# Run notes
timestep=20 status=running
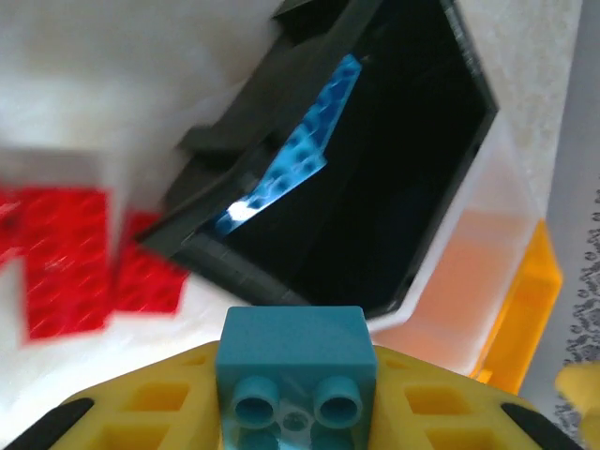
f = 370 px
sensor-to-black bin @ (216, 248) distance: 6 inches.
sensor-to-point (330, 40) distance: 5 inches.
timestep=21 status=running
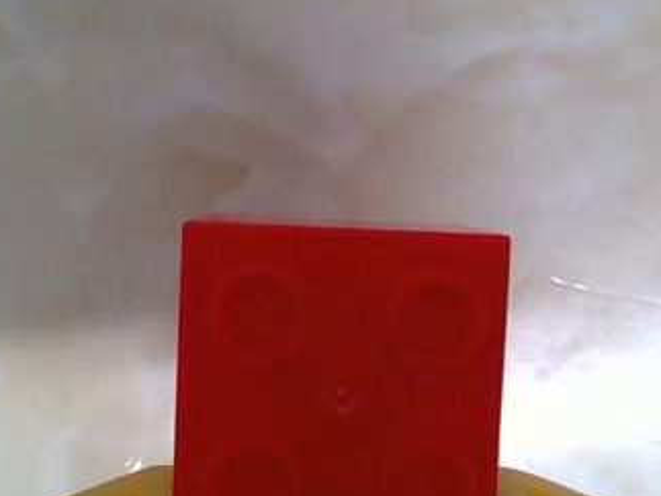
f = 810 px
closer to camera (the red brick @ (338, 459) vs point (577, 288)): The red brick @ (338, 459).
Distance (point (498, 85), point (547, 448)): 2 inches.
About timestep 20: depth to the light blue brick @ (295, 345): 3 inches.
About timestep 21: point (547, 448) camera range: 5 inches.
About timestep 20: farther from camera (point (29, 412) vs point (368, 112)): Point (368, 112).
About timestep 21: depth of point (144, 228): 5 inches.
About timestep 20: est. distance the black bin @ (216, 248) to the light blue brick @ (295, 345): 4 inches.
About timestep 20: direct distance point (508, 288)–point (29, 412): 12 inches.
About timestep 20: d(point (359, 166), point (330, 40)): 5 inches.
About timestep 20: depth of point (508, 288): 11 inches.
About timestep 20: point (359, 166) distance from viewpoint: 10 inches.
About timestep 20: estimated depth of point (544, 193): 20 inches.
